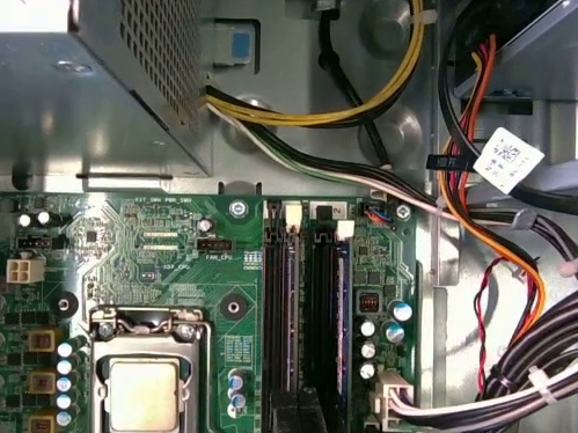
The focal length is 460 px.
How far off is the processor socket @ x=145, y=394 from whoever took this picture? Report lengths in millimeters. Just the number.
190
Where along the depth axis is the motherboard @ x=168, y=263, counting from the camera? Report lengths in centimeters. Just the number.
19.9
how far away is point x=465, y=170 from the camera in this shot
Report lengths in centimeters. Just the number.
17.0
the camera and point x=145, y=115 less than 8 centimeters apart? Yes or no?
No.
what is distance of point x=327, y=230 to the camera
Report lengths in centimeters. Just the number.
19.3
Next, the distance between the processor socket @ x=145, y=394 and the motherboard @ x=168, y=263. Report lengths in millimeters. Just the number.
56
